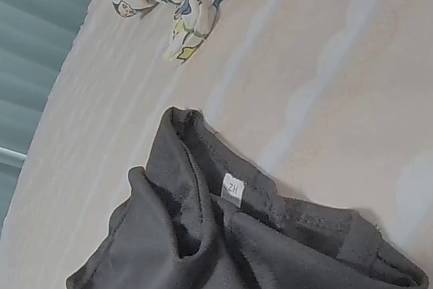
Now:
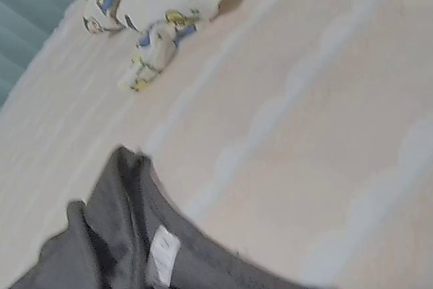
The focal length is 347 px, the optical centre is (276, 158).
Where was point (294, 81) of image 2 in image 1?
[355, 15]
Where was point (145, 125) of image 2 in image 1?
[201, 89]
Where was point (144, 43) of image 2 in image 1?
[184, 11]
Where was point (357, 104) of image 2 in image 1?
[429, 23]
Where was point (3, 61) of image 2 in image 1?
[34, 66]
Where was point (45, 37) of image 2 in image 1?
[73, 35]
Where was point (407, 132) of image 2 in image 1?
out of view
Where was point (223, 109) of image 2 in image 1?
[283, 56]
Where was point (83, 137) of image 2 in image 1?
[136, 116]
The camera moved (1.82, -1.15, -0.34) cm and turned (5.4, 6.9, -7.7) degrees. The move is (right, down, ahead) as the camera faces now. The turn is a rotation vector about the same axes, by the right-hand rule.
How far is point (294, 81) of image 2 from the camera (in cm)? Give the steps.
In image 1: (355, 15)
Lens distortion: too large to triangulate
Depth by eye ≈ 17.6 cm
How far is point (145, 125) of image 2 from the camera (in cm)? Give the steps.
In image 1: (201, 89)
Lens distortion: too large to triangulate
Depth by eye ≈ 24.8 cm
